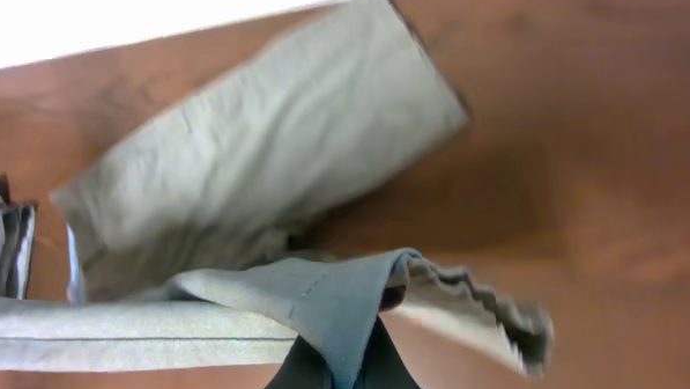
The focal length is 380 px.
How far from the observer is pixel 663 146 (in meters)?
0.330

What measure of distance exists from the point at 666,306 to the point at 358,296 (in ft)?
1.096

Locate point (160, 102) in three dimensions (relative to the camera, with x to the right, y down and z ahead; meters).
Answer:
(-0.279, -0.139, 0.562)

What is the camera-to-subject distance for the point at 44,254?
1.805 feet

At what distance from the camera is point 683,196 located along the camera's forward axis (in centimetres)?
31.5

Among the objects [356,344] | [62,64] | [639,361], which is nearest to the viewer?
[356,344]

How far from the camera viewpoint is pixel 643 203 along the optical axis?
32.3 centimetres

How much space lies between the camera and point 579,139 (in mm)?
355

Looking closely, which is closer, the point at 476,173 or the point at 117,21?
the point at 476,173

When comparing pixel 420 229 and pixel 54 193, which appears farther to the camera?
pixel 54 193

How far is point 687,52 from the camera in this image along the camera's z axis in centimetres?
34.5

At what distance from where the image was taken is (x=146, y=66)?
1.957ft

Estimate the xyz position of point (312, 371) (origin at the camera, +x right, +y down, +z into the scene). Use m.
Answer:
(-0.005, 0.029, 0.061)

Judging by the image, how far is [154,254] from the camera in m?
0.481

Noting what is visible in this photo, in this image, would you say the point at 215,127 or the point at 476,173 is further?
the point at 215,127

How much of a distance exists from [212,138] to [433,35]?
310mm

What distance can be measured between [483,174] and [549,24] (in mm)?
181

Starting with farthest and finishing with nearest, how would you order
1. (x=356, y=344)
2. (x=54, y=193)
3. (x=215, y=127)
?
(x=54, y=193), (x=215, y=127), (x=356, y=344)

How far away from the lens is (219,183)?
1.566 feet

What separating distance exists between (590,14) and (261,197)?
409 mm

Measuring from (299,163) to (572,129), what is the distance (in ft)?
0.949

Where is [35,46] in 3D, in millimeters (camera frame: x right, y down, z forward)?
(-560, -267, 668)

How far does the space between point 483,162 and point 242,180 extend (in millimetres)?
284
